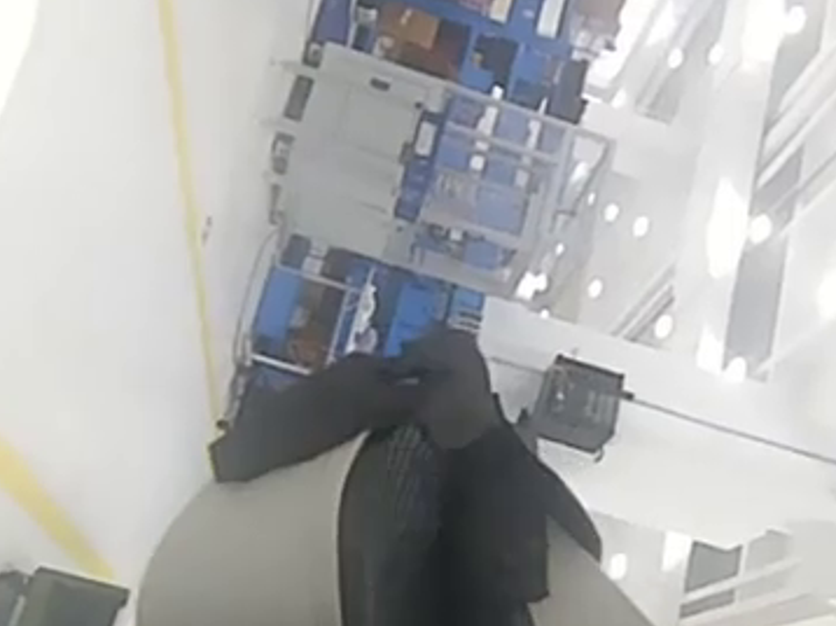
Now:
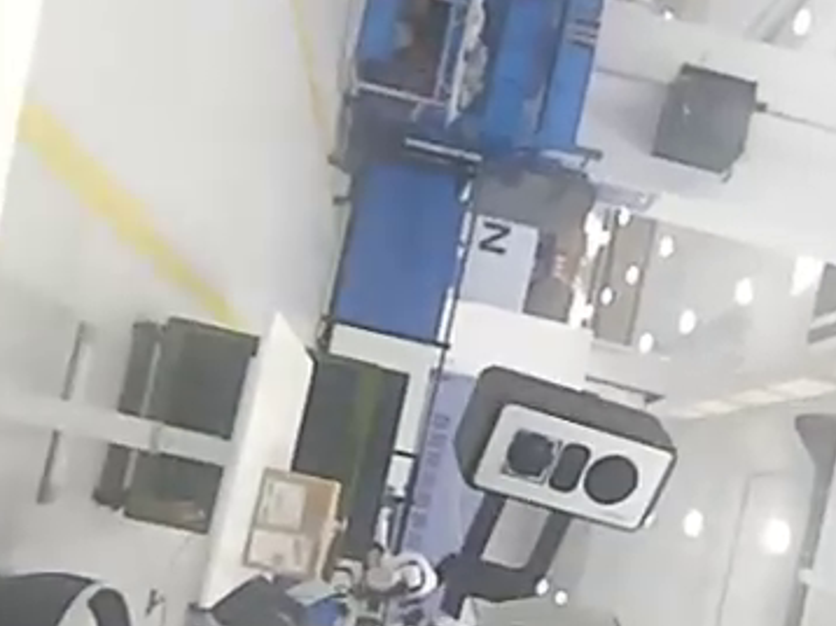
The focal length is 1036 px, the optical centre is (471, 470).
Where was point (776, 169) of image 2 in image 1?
[644, 452]
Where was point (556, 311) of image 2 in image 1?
hidden
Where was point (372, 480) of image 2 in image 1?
out of view
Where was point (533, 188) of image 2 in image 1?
hidden
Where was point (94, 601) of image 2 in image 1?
out of view
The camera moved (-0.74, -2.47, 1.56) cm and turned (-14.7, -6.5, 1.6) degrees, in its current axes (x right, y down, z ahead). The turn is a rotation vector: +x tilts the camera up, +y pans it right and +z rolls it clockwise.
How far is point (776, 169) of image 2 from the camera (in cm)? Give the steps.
In image 1: (644, 452)
Lens distortion: small
Corrected for the turn = (644, 452) rotated by (14.7, 6.5, -1.6) degrees = (773, 167)
Shift in x = 773 − 776 = -3 px, too small to triangulate
Depth by eye ≈ 594.2 cm
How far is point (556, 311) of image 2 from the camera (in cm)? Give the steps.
In image 1: hidden, so can't triangulate
Depth by eye ≈ 700.3 cm
